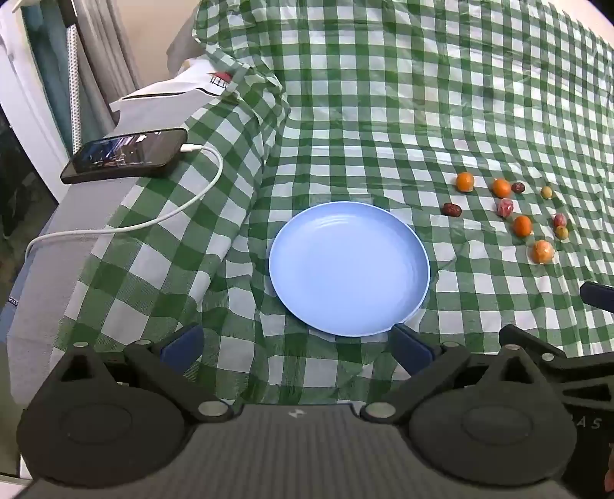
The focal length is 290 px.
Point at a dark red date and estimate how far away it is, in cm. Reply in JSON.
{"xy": [453, 210], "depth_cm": 40.3}
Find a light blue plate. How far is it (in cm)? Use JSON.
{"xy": [348, 267], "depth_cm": 35.8}
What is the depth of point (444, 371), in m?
0.07
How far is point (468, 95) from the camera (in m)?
0.48
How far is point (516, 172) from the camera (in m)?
0.46
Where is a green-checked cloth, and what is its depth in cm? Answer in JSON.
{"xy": [365, 101], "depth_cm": 52.6}
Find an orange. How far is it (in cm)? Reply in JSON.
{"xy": [502, 189], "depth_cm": 41.1}
